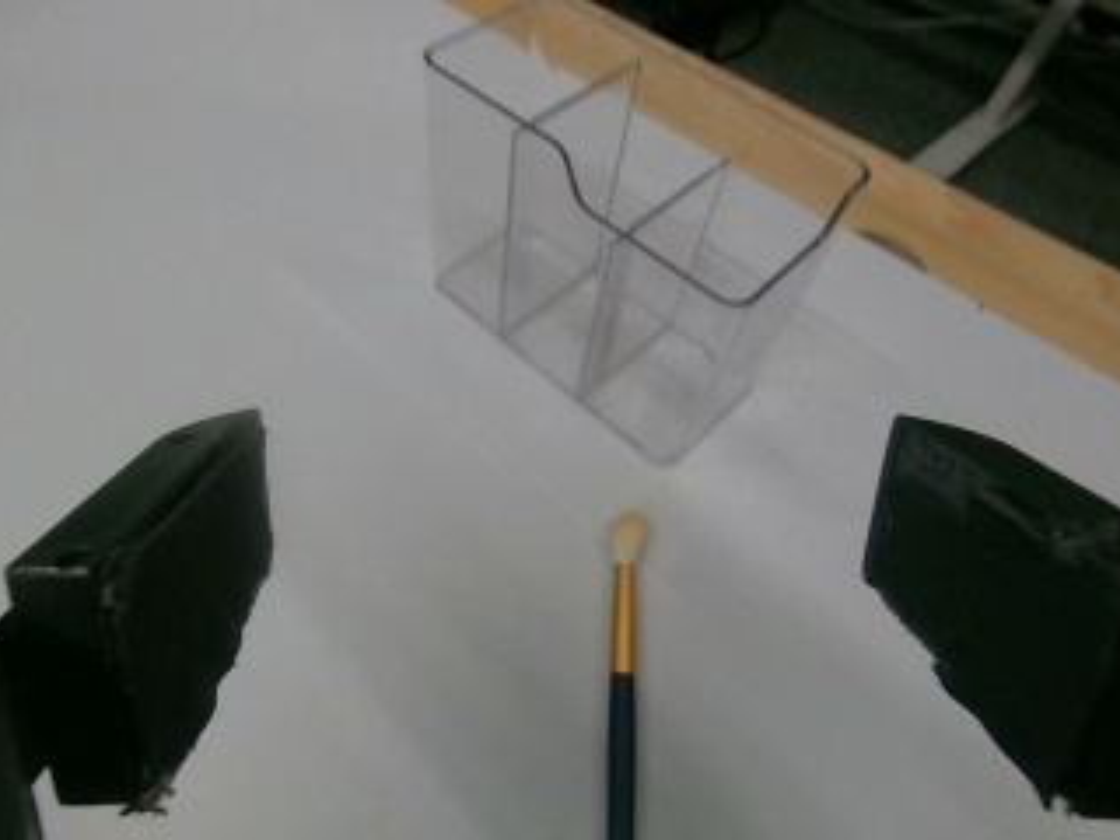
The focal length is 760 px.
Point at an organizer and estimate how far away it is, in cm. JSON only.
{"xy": [631, 253], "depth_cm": 21.5}
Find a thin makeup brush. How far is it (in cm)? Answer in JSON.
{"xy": [631, 526], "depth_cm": 25.8}
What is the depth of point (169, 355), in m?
0.295
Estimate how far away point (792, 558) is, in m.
0.255
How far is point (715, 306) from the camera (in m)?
0.207
